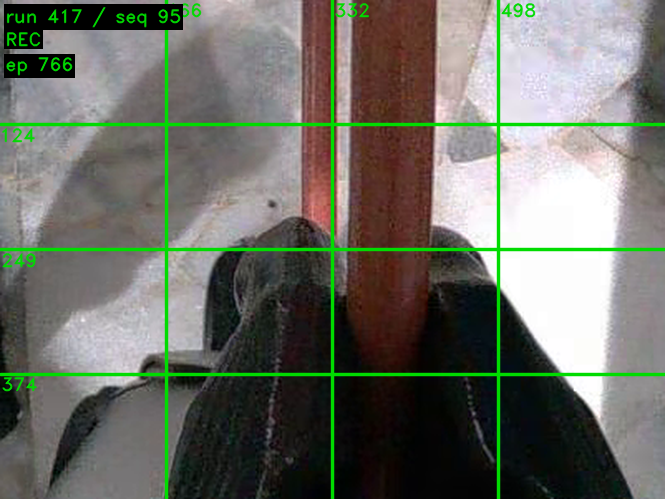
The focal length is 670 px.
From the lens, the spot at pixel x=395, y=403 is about seven centimetres away.
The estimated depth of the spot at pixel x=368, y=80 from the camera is seven centimetres.
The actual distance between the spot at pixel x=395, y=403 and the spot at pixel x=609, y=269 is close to sixty-four centimetres.
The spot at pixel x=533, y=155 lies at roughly sixty-four centimetres from the camera.
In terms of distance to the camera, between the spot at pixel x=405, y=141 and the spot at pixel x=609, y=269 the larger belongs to the spot at pixel x=609, y=269.
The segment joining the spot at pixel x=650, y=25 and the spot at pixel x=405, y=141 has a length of sixty-six centimetres.
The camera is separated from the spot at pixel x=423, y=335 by seven centimetres.
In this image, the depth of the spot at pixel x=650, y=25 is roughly sixty-three centimetres.
